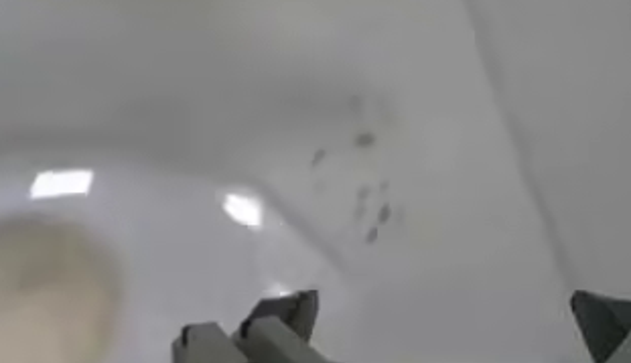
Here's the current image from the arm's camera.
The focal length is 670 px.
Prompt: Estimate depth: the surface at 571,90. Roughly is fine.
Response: 51 centimetres

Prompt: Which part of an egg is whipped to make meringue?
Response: The egg white

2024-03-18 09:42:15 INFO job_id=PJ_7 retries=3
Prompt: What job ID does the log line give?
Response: PJ_7

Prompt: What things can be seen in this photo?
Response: A shiny white surface with dark spots, a blurry beige round shape, and dark gripper fingers.

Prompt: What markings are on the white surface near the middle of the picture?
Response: Small dark grey spots

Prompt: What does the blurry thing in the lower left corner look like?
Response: A rounded beige shape

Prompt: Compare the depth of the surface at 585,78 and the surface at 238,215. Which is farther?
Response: the surface at 585,78

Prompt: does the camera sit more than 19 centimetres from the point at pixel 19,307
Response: yep

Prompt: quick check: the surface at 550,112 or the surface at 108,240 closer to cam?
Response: the surface at 108,240

